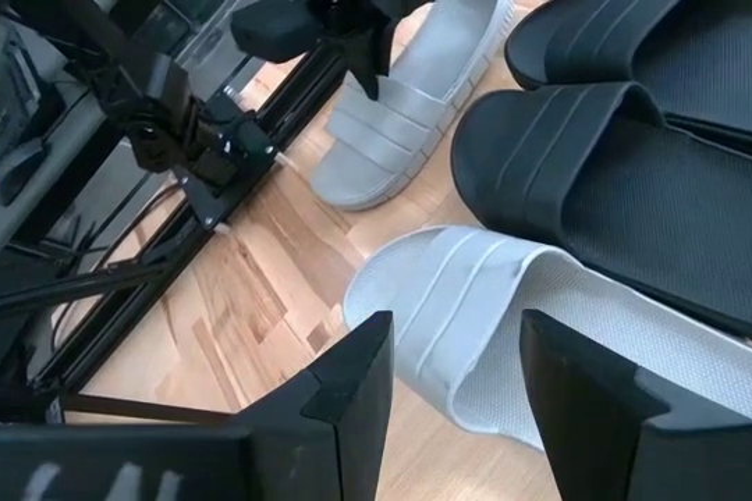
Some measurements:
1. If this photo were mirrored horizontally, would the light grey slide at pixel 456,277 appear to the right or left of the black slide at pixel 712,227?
right
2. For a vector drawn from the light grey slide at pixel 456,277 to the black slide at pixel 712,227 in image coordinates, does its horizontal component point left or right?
right
